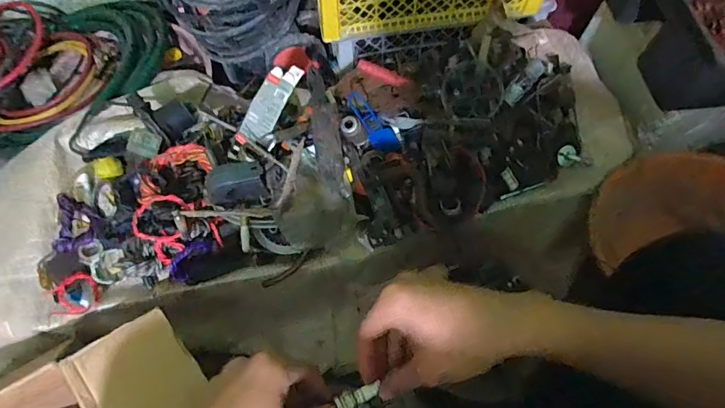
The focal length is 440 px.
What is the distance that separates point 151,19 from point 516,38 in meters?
0.721

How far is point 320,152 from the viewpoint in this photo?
591mm

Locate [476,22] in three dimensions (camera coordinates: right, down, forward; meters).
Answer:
(0.221, -0.352, 0.850)

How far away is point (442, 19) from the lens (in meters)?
0.843

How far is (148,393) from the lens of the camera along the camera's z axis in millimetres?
508

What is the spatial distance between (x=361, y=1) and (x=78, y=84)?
0.578 meters

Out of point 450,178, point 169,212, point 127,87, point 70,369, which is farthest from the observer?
point 127,87

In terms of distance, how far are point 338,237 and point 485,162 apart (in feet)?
0.803

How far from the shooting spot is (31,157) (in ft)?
2.288

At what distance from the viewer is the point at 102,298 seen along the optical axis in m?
0.596

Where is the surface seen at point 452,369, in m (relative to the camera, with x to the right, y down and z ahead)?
(0.062, 0.114, 0.304)

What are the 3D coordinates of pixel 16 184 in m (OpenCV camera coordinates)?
(-0.541, -0.030, 0.687)

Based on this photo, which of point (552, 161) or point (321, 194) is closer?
point (321, 194)

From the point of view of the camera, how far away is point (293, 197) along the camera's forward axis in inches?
23.00

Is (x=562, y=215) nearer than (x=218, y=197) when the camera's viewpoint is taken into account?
No

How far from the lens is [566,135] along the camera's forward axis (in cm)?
68.6

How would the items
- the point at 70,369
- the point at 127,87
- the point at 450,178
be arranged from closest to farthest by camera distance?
1. the point at 70,369
2. the point at 450,178
3. the point at 127,87

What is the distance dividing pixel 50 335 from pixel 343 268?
40.6 cm

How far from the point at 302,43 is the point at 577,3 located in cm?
54.7

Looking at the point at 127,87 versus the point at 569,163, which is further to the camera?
the point at 127,87

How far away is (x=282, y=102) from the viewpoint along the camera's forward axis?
579 millimetres

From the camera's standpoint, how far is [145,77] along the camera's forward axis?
0.808 meters

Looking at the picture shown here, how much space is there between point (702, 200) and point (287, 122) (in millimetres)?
648
